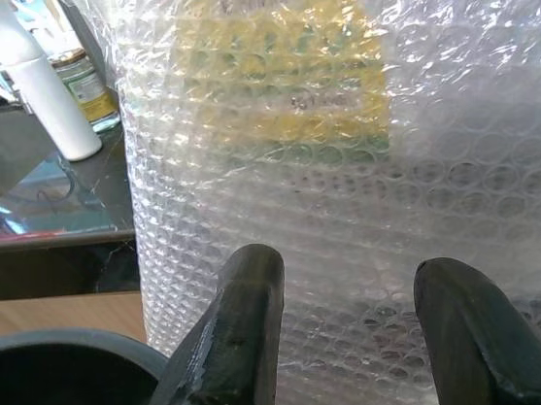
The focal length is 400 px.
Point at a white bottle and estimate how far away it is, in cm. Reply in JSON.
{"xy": [45, 98], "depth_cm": 54.0}
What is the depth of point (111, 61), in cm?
14.6
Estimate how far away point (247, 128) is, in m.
0.134
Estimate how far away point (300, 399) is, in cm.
19.6
